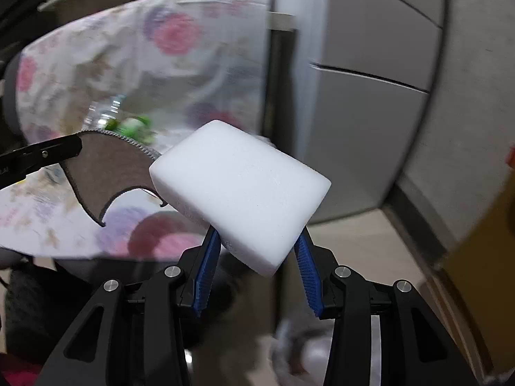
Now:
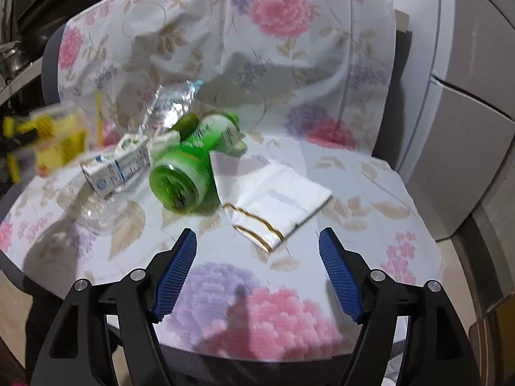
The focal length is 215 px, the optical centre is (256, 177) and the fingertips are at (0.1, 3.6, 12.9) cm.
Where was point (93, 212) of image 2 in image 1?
[51, 193]
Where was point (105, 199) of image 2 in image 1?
[59, 183]
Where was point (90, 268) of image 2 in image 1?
[51, 225]
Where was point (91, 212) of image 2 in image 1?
[50, 193]
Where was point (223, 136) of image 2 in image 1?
[135, 133]
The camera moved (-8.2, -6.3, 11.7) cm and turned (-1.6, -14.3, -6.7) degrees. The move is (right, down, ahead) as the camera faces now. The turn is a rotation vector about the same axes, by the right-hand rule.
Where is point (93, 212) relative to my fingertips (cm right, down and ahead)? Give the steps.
In image 1: (51, 193)
Lens distortion: too large to triangulate
Depth ≈ 21.5 cm
Right of the camera ≈ -21.0 cm
Down from the camera ≈ 4.6 cm
From the fingertips = (right, down, depth) - fingertips = (-21.0, 4.6, 21.5) - (0.1, 3.6, 12.9) = (-21.1, 1.0, 8.6) cm
If I closed now, would that point be between the fingertips? no
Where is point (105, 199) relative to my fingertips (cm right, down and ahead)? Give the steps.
In image 1: (59, 183)
Lens distortion: too large to triangulate
Depth ≈ 23.2 cm
Right of the camera ≈ -19.9 cm
Down from the camera ≈ 2.9 cm
From the fingertips = (right, down, depth) - fingertips = (-19.9, 2.9, 23.2) - (0.1, 3.6, 12.9) = (-20.0, -0.7, 10.3) cm
If I closed now, would that point be between the fingertips? no
